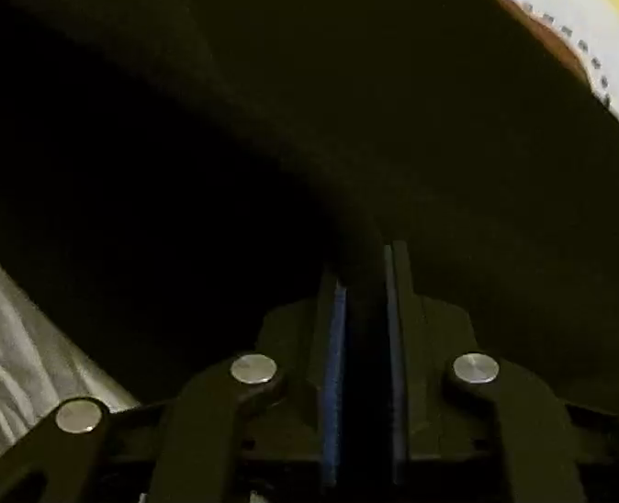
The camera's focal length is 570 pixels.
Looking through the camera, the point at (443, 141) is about 18.0 centimetres away.
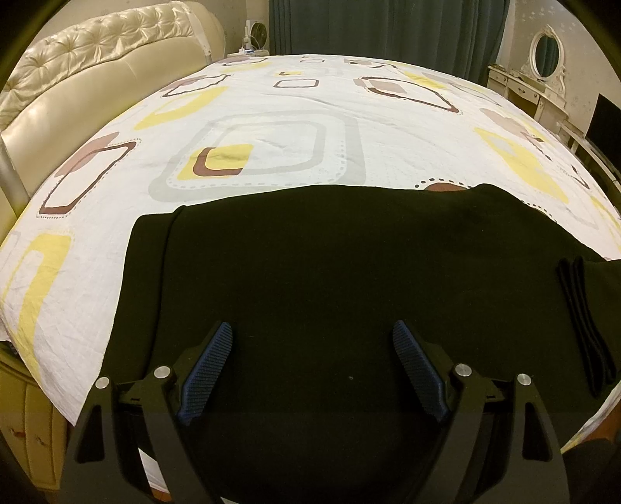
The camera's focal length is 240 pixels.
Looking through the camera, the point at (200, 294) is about 11.6 centimetres away.
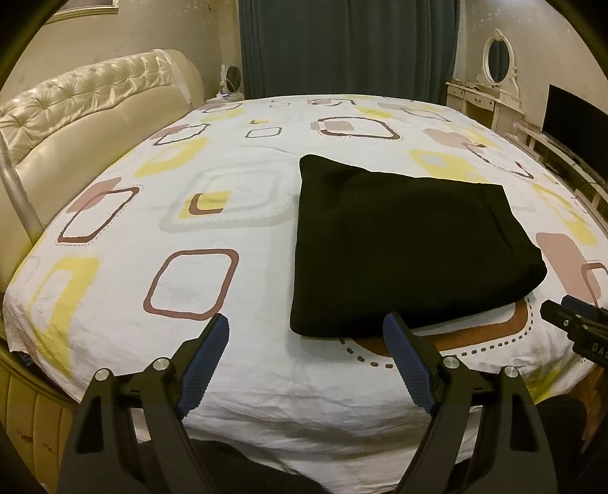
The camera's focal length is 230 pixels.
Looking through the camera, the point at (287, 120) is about 72.2 centimetres away.
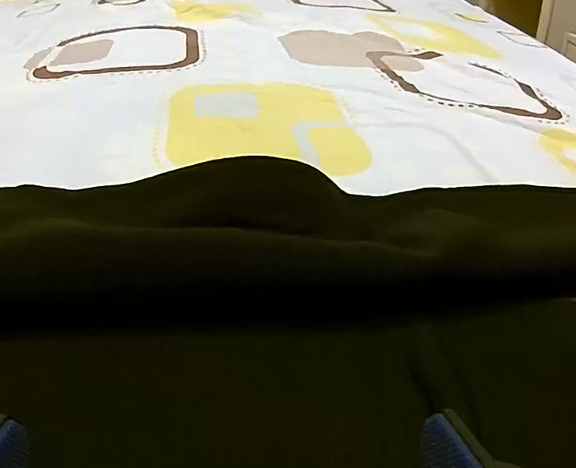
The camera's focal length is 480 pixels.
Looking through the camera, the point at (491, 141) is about 44.5 centimetres away.
